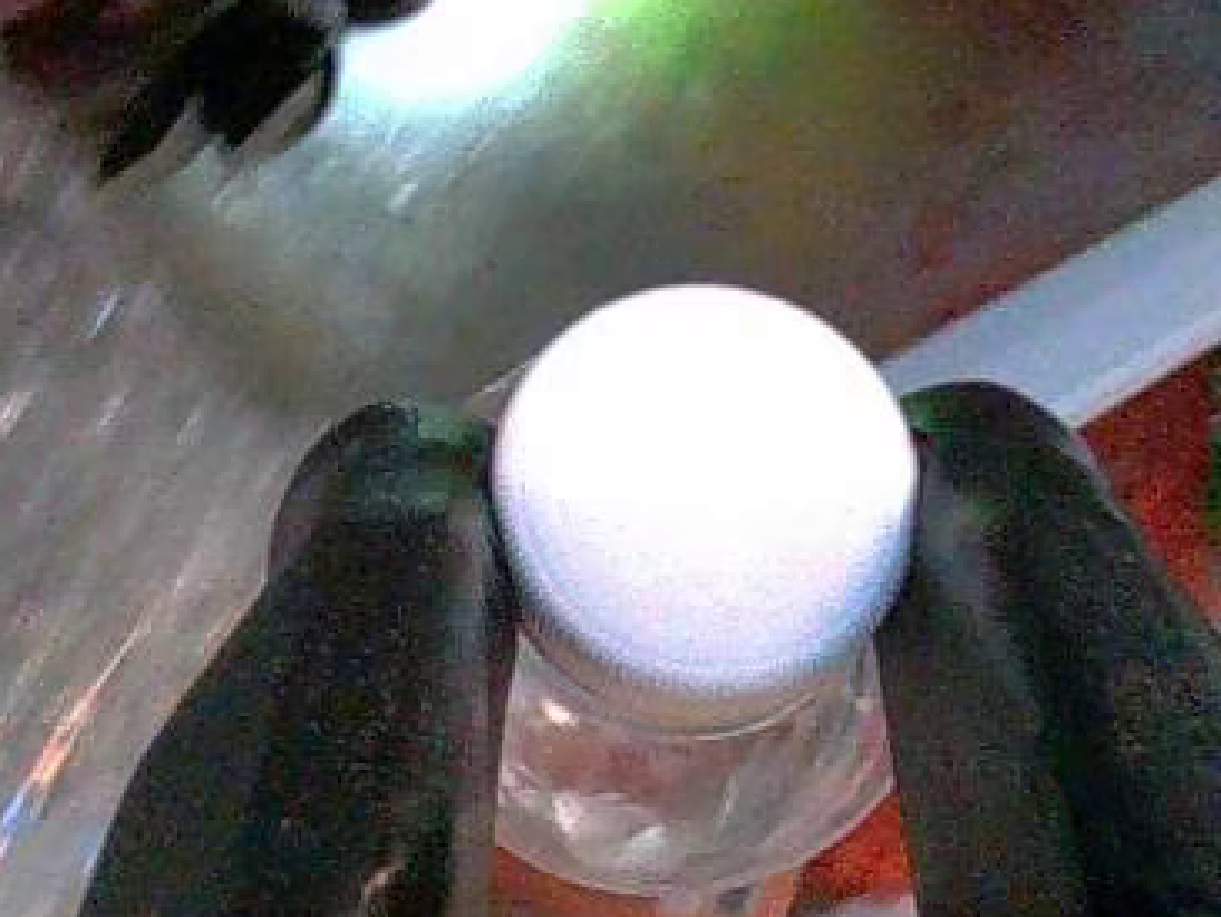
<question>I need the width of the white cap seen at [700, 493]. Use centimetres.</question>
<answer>2.7</answer>
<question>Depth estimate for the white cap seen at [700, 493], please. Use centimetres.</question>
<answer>9.0</answer>
